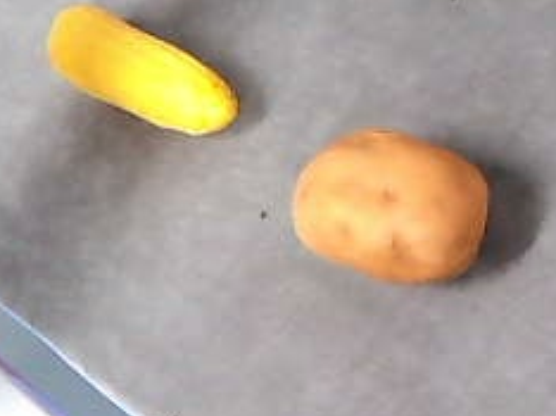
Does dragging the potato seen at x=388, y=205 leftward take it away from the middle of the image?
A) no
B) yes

A

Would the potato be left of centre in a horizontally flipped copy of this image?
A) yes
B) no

A

